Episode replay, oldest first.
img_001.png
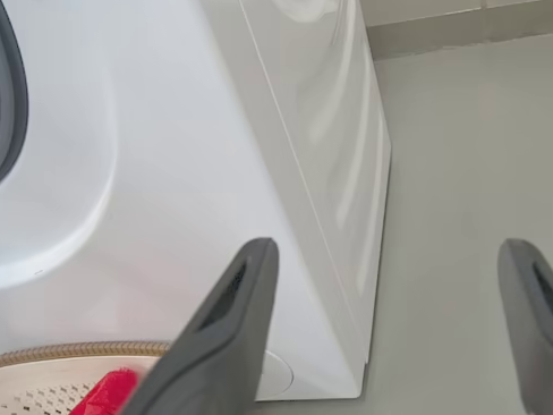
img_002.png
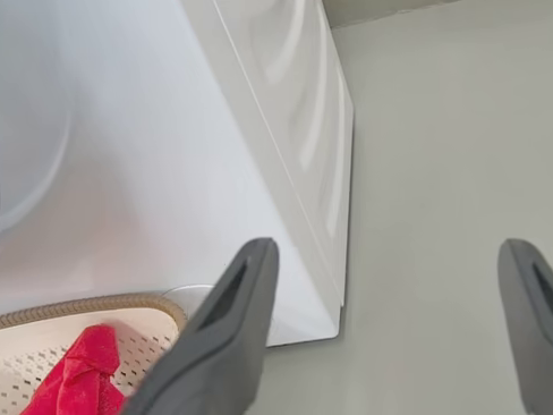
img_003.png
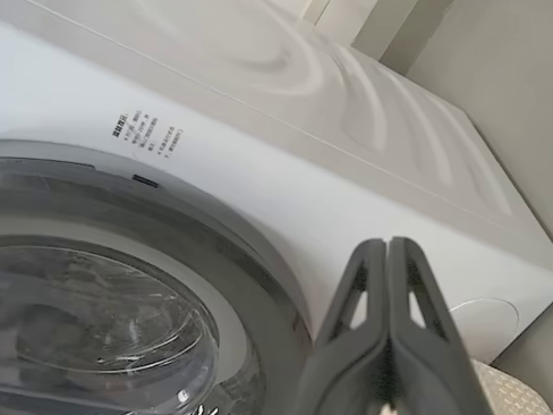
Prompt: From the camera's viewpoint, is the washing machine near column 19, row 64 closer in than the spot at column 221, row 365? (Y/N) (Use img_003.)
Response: Y

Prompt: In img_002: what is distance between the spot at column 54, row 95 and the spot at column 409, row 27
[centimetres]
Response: about 86.7 centimeters

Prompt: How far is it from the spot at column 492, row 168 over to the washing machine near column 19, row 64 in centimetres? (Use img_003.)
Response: about 61.2 centimeters

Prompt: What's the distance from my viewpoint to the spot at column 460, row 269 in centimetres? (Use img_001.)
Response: about 69.1 centimeters

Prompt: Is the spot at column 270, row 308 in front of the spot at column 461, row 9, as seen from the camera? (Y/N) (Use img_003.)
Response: Y

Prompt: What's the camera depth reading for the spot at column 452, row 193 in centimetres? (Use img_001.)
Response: about 80.6 centimeters

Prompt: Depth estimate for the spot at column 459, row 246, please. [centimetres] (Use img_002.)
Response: about 65.3 centimeters

